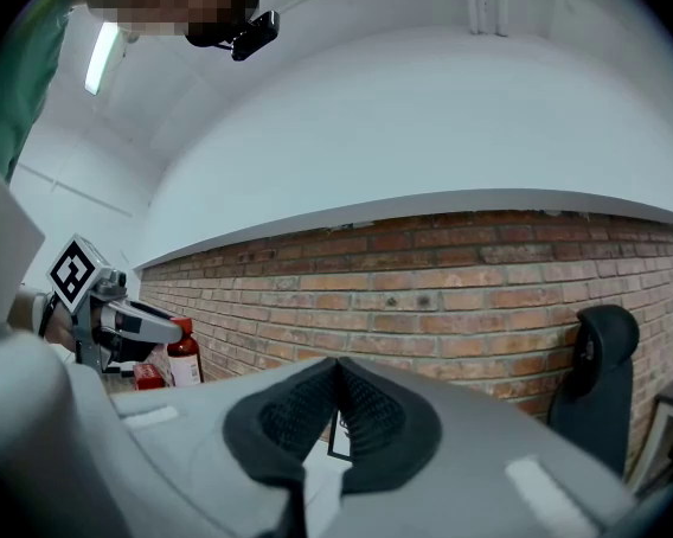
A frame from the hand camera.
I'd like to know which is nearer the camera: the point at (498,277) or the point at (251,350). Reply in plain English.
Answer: Going with the point at (498,277).
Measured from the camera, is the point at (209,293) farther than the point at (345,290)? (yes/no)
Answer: Yes.
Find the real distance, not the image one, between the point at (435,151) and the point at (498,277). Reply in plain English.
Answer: ~36.1 centimeters
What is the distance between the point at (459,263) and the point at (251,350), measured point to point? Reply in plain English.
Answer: roughly 75.8 centimeters
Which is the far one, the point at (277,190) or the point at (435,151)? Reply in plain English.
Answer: The point at (277,190) is more distant.
